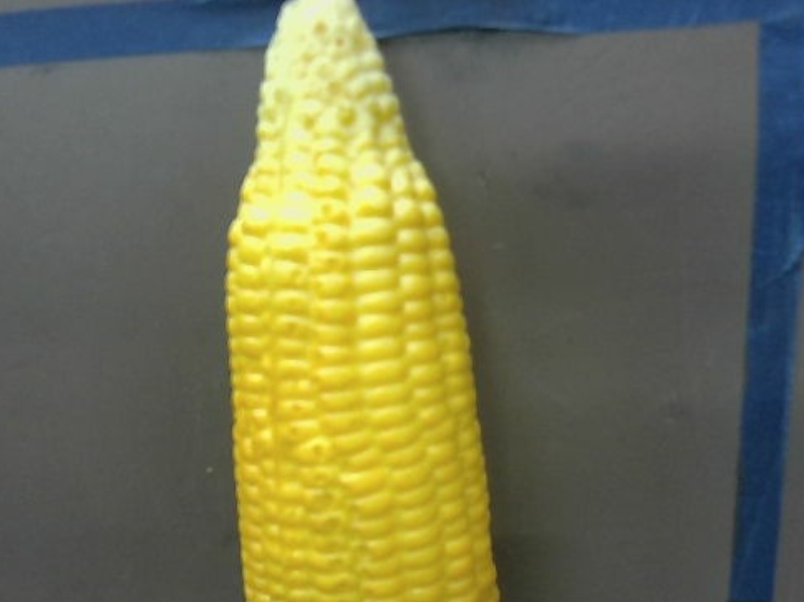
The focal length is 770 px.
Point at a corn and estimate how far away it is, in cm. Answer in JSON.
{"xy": [372, 594], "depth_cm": 13.3}
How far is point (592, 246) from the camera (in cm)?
15.6
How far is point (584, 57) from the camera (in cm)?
14.6
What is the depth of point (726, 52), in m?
0.14
